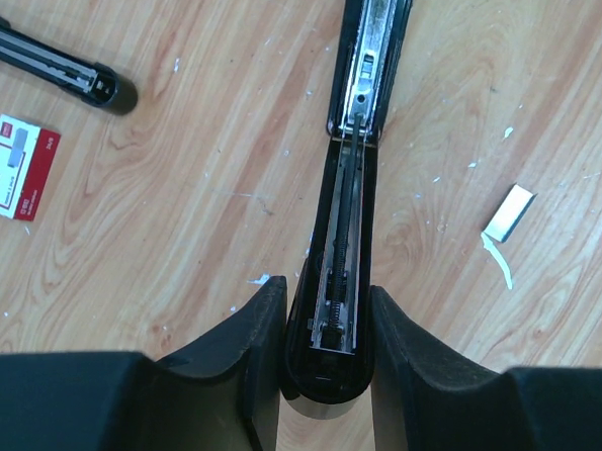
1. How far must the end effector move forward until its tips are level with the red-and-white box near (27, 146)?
about 142 millimeters
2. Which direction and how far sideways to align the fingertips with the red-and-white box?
215 millimeters to the left
